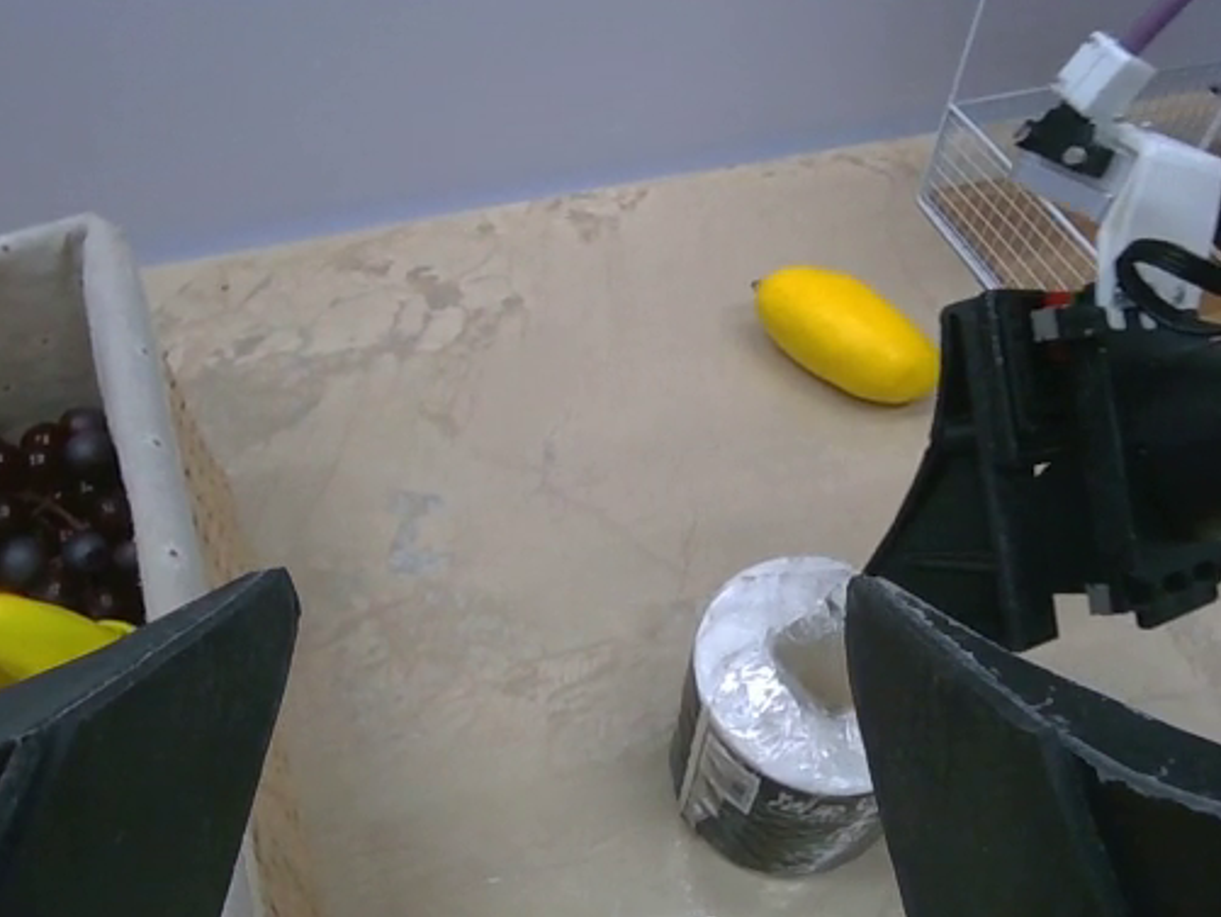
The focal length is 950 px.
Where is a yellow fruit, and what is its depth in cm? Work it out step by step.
Location: (823, 314)
Endpoints: (819, 375), (874, 292)
Span in the image = √((874 − 819)² + (375 − 292)²) = 100 px
Real span ≈ 5.9 cm
Depth = focal length × real span / span in the image = 950 × 5.9 / 100 = 56.0 cm
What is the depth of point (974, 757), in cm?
9.8
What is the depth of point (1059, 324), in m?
0.26
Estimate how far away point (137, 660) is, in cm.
10.2
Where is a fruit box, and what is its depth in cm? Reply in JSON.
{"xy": [23, 327], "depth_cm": 40.2}
